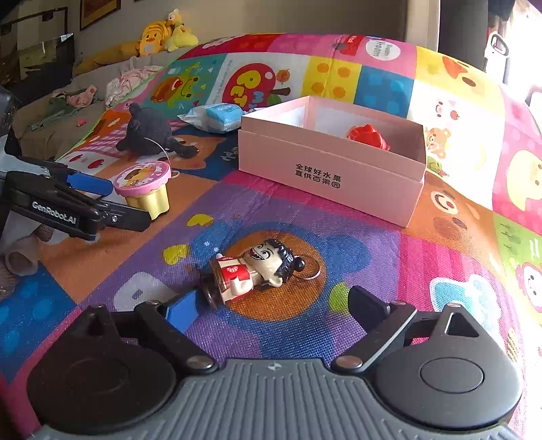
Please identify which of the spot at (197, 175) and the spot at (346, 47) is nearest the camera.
spot at (197, 175)
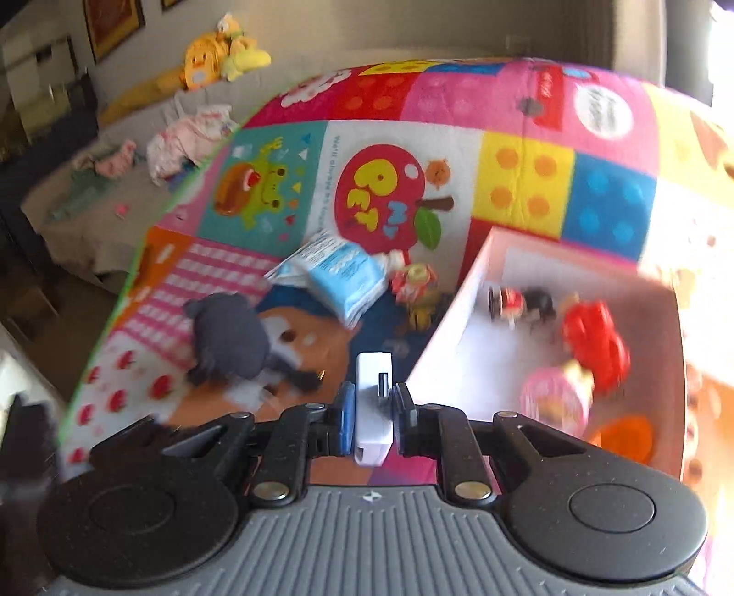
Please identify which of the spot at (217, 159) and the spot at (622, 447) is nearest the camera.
spot at (622, 447)
